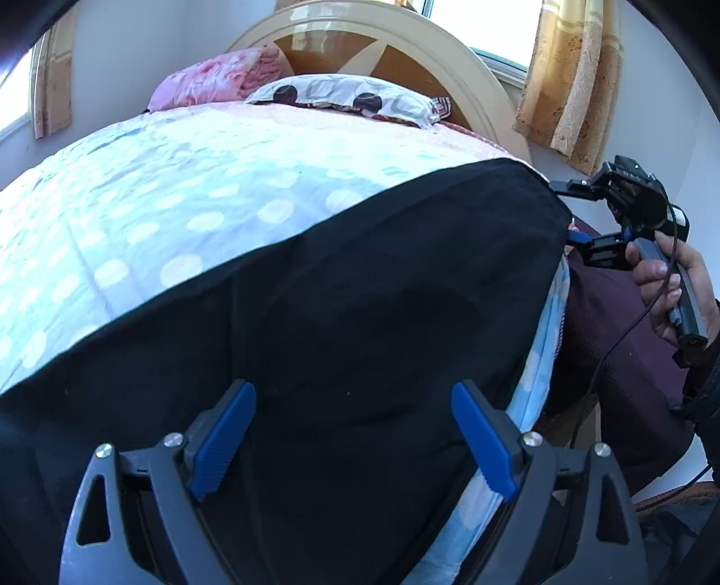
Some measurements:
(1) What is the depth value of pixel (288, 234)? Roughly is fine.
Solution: 19 cm
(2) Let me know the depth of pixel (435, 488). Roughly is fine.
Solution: 10 cm
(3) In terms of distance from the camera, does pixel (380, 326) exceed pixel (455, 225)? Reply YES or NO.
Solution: NO
